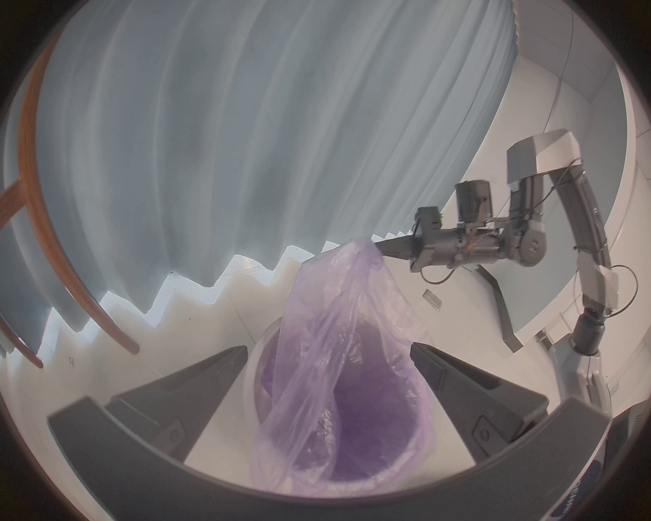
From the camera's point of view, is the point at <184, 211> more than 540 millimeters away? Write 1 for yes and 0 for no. 0
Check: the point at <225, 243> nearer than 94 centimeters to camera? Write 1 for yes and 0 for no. 1
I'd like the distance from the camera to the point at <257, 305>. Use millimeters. approximately 476 millimeters
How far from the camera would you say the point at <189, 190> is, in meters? approximately 0.257 meters
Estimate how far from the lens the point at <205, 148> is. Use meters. approximately 0.216 meters
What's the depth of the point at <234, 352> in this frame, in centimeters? approximately 7.8 centimeters
